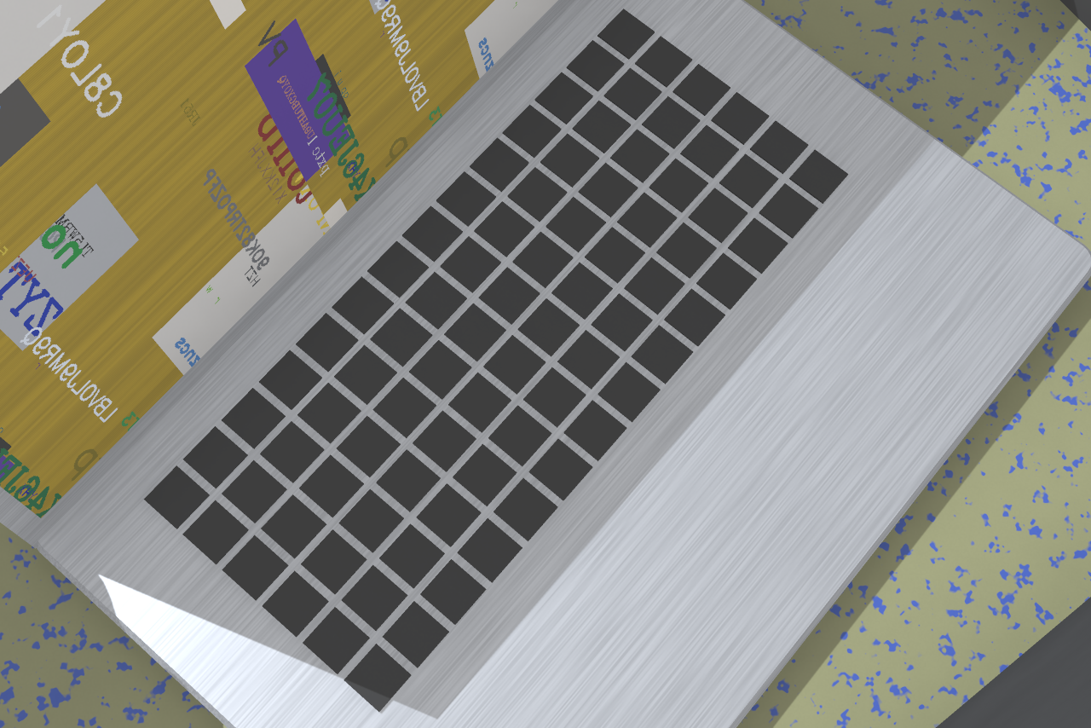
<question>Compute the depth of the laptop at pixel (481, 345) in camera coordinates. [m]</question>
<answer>0.515</answer>
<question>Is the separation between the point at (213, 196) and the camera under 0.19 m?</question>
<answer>No.</answer>
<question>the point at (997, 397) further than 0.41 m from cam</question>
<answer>Yes.</answer>
